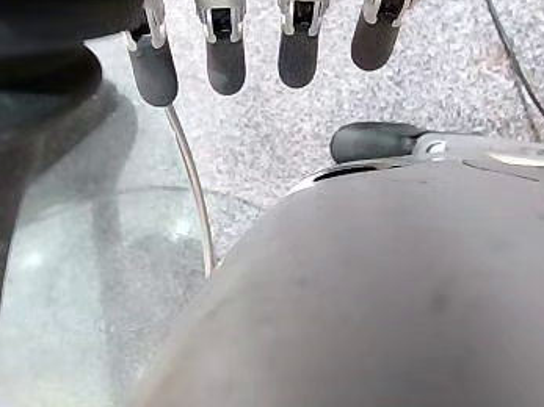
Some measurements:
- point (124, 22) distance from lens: 2.4 inches.
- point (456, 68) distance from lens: 24.0 inches.
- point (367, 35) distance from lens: 6.2 inches.
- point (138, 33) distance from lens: 5.0 inches.
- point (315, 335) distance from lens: 4.5 inches.
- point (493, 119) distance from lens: 24.0 inches.
